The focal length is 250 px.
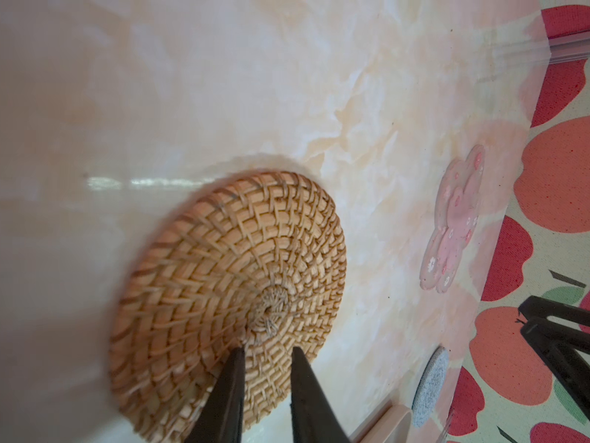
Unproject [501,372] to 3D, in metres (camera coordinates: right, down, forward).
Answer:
(0.432, 0.299, 0.588)

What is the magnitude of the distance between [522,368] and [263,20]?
0.753 meters

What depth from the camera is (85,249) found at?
2.21 inches

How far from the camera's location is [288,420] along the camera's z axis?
14.4cm

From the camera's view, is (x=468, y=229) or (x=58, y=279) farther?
(x=468, y=229)

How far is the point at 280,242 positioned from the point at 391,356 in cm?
20.3

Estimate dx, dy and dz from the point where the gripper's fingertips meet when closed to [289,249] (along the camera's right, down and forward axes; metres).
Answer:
(0.009, -0.039, 0.010)

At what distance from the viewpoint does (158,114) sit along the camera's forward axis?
0.203 ft

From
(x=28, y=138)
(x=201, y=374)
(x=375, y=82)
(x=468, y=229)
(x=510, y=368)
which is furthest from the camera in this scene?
(x=510, y=368)

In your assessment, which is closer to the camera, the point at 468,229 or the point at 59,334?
the point at 59,334

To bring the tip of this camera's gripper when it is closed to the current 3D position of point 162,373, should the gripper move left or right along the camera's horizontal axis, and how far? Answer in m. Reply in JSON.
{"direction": "left", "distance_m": 0.030}

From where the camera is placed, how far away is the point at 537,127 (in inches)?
20.57

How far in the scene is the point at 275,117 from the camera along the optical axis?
9.0 cm

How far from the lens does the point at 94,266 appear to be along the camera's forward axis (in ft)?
0.191

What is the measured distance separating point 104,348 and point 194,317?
0.082 ft

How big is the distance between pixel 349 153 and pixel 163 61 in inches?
3.53

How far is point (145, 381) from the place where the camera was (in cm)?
7.2

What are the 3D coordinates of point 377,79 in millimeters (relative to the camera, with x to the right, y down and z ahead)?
(41, -67, 130)

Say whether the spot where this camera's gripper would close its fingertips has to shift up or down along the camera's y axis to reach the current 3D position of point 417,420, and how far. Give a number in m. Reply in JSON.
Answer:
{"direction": "down", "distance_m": 0.200}

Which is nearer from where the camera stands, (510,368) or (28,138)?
(28,138)

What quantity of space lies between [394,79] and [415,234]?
0.388 ft

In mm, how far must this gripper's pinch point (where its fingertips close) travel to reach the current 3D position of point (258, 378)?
20

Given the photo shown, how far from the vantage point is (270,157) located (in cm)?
9.1

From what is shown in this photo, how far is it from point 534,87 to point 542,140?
0.148 m

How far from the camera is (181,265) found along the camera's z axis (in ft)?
0.235

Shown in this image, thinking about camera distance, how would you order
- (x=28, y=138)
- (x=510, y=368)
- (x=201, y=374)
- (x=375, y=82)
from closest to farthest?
1. (x=28, y=138)
2. (x=201, y=374)
3. (x=375, y=82)
4. (x=510, y=368)

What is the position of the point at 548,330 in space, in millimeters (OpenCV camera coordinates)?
(164, 66, 184)
